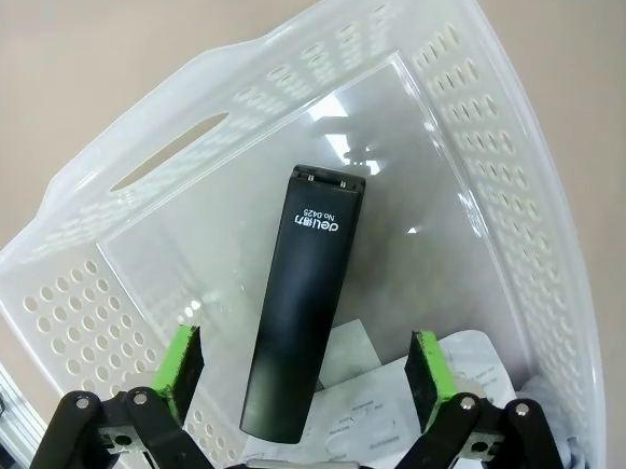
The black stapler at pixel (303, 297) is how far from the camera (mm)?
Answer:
159 mm
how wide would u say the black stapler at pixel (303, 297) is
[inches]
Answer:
1.2 in
